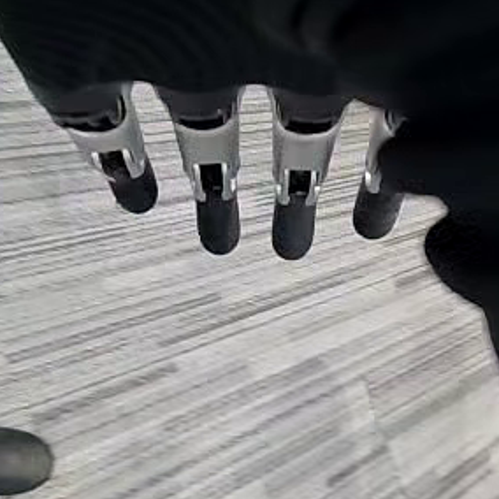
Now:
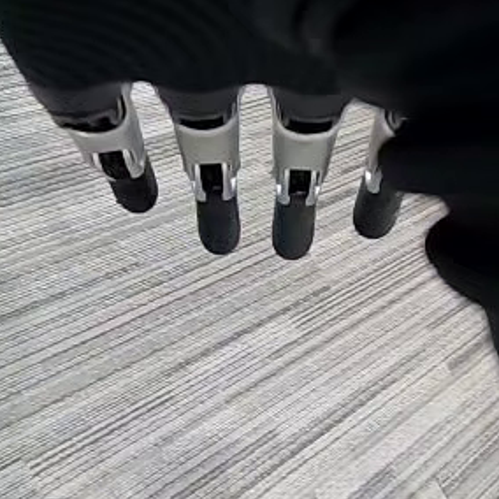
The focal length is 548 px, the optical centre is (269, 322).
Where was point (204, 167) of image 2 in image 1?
on the gripper
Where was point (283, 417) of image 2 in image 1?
[230, 284]
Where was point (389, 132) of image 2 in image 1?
on the gripper
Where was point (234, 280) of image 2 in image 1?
hidden
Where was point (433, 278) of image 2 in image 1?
hidden
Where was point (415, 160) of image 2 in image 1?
on the gripper
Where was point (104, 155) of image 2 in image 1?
on the gripper
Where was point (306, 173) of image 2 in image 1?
on the gripper
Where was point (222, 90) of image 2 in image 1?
on the gripper
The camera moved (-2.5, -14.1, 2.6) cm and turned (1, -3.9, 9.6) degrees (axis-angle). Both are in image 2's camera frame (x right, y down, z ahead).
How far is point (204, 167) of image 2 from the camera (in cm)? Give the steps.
In image 1: it moves with the camera, so can't triangulate
Estimated depth ≈ 14.7 cm
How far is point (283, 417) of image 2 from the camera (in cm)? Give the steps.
In image 1: (230, 284)
Lens distortion: small
With the camera's turn undone = (230, 284) rotated by (-1, 3.9, -9.6) degrees = (262, 298)
Shift in y = 298 − 417 = -119 px
Pixels from centre = 298 − 322 = -24 px
Depth = (focal length × move down − pixels from centre × move ahead) ÷ shift = (548 × (-14.1) − (-24) × 2.6) ÷ (-119) = (-7726.8 − (-62.4)) ÷ (-119) = -7664.4 ÷ (-119) = 64.4 cm
